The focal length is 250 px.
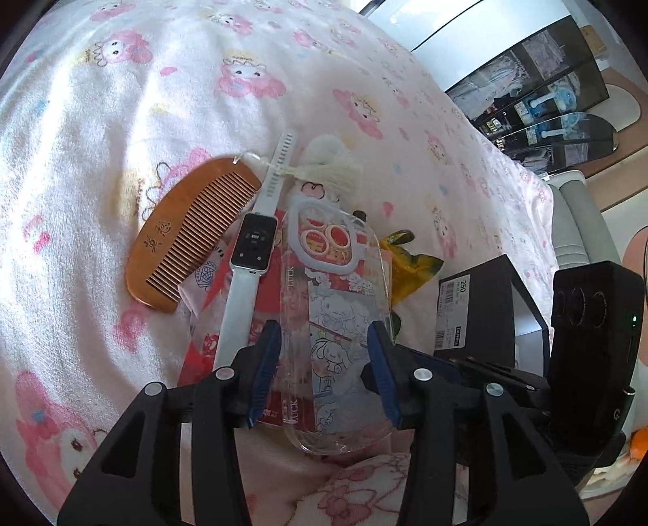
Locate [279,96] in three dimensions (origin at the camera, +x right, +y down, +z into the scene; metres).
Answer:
(-0.045, -0.177, 0.217)

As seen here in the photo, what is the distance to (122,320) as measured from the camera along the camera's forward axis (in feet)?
0.353

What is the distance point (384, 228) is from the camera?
263mm

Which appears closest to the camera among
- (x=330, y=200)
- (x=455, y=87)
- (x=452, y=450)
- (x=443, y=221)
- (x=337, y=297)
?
(x=452, y=450)

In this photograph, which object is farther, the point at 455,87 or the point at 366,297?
the point at 455,87

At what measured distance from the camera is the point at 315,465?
0.143 metres

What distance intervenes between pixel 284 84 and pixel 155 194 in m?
0.195

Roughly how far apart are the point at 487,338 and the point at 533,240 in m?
0.866

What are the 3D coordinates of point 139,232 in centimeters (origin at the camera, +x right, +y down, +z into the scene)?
(-11.6, -2.1, 12.8)

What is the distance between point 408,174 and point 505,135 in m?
2.060

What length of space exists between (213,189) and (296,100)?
15.5 centimetres

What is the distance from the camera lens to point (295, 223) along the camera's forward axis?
0.159m

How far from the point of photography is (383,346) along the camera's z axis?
98 millimetres

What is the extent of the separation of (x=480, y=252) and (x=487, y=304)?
23.6 cm

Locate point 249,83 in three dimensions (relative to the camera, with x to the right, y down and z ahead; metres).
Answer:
(-0.073, -0.184, 0.196)

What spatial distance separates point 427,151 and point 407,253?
0.265 metres

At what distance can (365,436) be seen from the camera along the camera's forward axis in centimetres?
12.1

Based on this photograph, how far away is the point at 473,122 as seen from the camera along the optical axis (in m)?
1.487

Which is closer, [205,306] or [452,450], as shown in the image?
[452,450]

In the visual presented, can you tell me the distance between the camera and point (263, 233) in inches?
5.97

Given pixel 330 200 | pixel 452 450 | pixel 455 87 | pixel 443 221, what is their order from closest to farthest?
pixel 452 450, pixel 330 200, pixel 443 221, pixel 455 87

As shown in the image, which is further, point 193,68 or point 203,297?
point 193,68

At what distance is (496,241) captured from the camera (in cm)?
54.2
